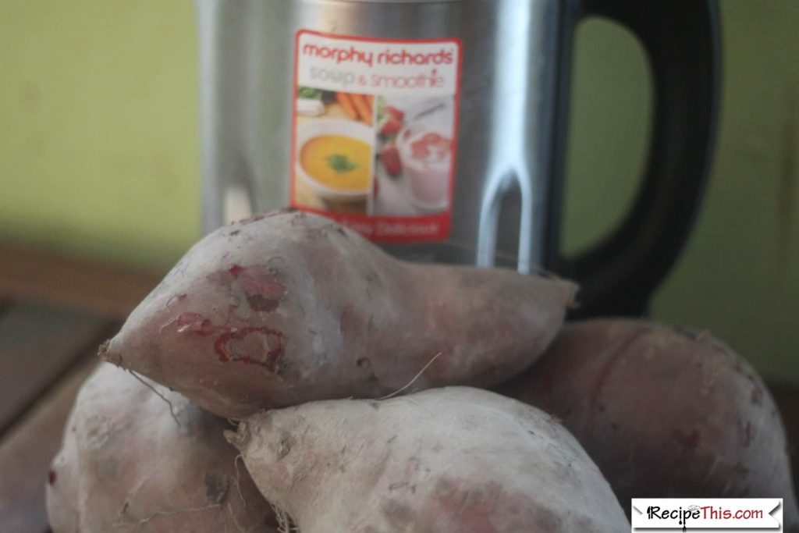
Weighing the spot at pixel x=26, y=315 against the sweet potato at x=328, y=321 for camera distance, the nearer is the sweet potato at x=328, y=321.
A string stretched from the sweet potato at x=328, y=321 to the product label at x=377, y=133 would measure 10 cm.
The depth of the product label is 62 cm.
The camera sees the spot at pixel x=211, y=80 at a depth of 64 cm.
